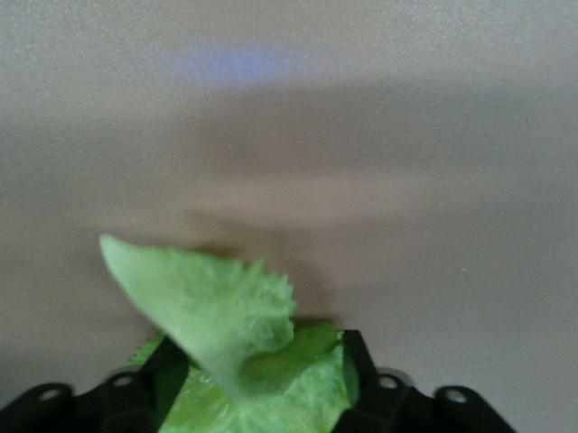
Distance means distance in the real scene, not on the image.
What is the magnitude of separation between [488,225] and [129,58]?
154 millimetres

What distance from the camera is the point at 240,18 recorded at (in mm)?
114

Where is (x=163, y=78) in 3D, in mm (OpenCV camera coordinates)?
(-44, -48, 118)

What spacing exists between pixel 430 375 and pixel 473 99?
5.34 inches

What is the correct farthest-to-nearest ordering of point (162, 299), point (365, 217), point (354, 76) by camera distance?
point (365, 217) → point (354, 76) → point (162, 299)

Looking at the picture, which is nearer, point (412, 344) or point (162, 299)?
point (162, 299)

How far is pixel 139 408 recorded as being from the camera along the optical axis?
9.5 centimetres

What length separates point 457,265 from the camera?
0.514 ft

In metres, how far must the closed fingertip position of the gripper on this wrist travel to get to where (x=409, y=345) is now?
0.069

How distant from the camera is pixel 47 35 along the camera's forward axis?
0.364ft

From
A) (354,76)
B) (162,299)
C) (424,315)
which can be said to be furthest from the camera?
(424,315)

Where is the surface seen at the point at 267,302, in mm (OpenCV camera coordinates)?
(-8, 30, 125)

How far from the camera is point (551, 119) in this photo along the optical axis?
0.136 metres

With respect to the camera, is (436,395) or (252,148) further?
(252,148)

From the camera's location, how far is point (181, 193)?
0.133m

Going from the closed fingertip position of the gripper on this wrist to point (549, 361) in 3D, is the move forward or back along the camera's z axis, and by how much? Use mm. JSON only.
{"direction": "forward", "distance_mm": 20}

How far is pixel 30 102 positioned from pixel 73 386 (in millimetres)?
126

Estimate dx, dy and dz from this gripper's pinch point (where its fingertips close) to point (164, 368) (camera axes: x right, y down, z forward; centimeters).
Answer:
(-3.5, -0.5, -3.7)

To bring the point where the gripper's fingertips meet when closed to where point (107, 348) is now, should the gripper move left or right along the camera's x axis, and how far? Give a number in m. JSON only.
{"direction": "left", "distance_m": 0.072}

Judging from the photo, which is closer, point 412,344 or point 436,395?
point 436,395

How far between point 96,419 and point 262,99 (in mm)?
113

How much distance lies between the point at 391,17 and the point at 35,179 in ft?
0.456

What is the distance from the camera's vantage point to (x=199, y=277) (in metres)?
0.108

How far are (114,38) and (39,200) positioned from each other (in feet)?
0.216

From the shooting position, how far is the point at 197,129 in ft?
0.412

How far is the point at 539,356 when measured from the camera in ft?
0.597

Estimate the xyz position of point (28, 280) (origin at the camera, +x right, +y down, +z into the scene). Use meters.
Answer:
(-0.106, 0.025, 0.140)
